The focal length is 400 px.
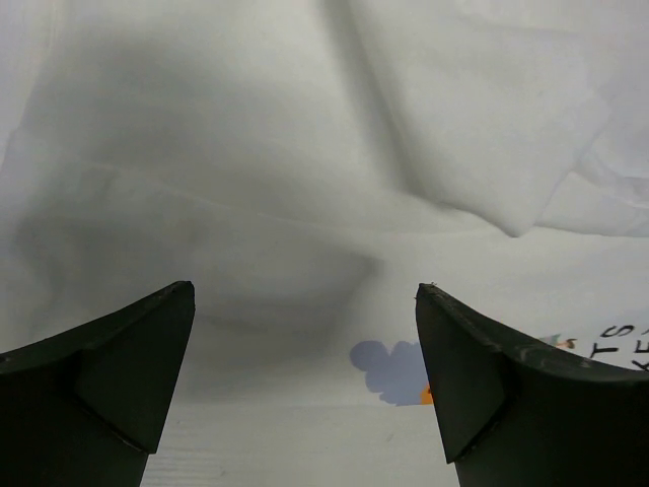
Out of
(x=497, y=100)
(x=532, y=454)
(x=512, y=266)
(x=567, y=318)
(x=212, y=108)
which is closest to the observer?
(x=532, y=454)

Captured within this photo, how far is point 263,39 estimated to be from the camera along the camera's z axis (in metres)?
0.136

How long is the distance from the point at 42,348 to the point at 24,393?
0.022 metres

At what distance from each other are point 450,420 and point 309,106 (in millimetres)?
115

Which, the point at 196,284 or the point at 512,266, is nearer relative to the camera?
the point at 196,284

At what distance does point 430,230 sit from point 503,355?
106mm

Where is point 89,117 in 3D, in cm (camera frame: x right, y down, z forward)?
(-7.7, -4.4, 13.3)

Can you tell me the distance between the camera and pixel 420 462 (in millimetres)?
247

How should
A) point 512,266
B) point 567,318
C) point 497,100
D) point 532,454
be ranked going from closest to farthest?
1. point 532,454
2. point 497,100
3. point 512,266
4. point 567,318

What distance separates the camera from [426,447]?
0.798 feet

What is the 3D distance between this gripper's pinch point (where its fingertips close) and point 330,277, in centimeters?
3.2

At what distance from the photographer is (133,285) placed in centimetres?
15.9

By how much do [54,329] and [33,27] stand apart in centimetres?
10.9

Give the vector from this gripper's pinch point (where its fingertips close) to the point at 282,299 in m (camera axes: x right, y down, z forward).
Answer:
(-0.010, 0.007, 0.028)

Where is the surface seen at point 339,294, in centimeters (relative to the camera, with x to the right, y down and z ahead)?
(1.0, 2.2, 18.3)

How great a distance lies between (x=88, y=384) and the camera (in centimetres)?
8.3

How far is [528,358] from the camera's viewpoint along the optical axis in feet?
0.256

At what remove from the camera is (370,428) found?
225 mm

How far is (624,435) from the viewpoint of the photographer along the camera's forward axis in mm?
52

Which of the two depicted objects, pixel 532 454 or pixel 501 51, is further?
pixel 501 51

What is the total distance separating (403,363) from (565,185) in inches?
4.69

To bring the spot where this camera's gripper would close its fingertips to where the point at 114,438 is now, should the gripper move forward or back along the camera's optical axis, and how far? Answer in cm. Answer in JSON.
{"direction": "back", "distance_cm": 5.6}

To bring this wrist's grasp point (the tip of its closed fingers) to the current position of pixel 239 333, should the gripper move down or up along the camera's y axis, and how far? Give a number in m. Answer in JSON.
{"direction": "down", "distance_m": 0.022}

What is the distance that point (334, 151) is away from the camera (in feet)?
0.516

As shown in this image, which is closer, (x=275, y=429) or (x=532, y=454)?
(x=532, y=454)

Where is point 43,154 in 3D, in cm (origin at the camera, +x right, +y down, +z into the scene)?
(-9.3, -3.2, 13.4)

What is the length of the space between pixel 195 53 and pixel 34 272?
10.1 centimetres
